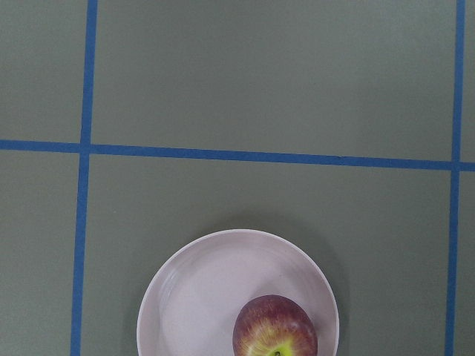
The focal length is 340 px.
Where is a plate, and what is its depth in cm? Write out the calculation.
Location: (195, 297)
Endpoints: (145, 292), (332, 292)
Apparent size = 332 - 145 = 187 px
Actual size ≈ 18.4 cm
Depth = focal length × actual size / apparent size = 340 × 18.4 / 187 = 33.5 cm
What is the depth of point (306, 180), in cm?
37.2
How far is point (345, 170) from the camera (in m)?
0.38
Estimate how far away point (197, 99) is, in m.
0.37
